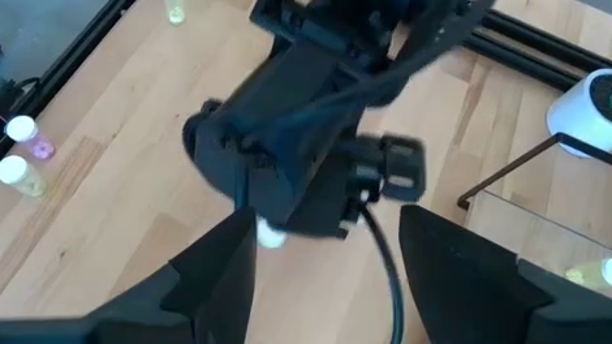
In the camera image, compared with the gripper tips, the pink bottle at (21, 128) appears higher.
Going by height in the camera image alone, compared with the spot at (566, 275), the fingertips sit higher.
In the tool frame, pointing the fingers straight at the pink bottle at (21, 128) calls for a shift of 11.5 in left and 2.8 in down.
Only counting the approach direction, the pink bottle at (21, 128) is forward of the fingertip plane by 12.5 in.
